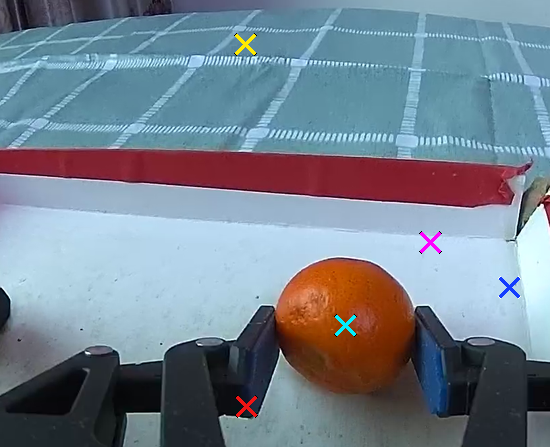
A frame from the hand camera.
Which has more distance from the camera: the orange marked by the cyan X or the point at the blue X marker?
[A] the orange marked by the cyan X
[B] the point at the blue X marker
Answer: B
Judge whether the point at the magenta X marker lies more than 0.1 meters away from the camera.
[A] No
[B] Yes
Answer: B
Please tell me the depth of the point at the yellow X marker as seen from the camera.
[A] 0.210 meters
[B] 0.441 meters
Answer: B
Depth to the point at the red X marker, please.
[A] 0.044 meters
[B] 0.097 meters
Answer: B
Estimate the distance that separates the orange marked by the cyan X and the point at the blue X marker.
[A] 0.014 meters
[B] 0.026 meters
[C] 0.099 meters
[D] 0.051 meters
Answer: C
